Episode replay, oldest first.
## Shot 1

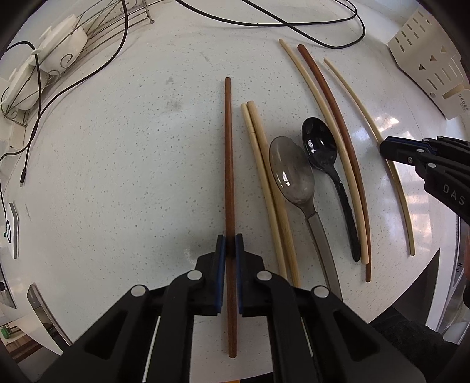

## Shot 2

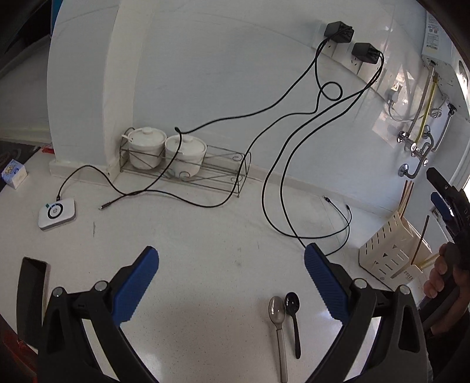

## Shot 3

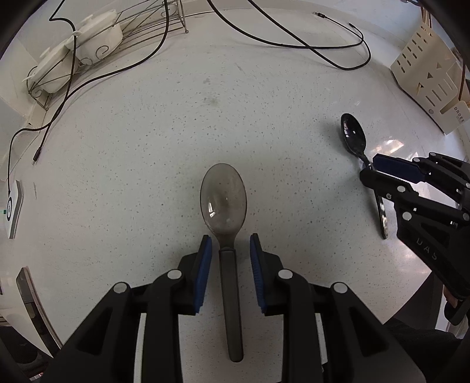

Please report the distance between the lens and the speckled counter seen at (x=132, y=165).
Approximately 144 mm.

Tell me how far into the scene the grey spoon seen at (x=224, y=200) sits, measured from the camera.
Approximately 133 mm.

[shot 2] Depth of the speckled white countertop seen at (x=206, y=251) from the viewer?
Approximately 315 mm.

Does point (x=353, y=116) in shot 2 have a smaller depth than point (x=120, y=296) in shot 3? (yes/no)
No.

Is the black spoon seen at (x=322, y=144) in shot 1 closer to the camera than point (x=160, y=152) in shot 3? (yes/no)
Yes.

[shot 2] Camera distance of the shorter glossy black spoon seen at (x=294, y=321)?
Approximately 242 mm.

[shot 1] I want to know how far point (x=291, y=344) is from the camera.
Approximately 40 mm.

